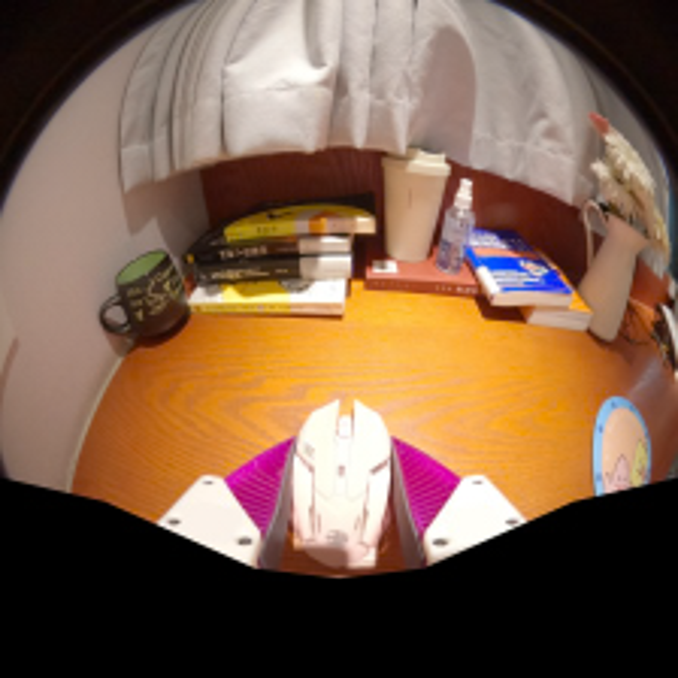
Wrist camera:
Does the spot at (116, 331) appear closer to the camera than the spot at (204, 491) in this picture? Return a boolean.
false
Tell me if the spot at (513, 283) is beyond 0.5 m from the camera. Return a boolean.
false
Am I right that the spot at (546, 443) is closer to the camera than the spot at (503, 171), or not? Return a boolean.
true
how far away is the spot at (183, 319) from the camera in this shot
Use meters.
0.324 m
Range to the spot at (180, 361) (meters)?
0.267 m
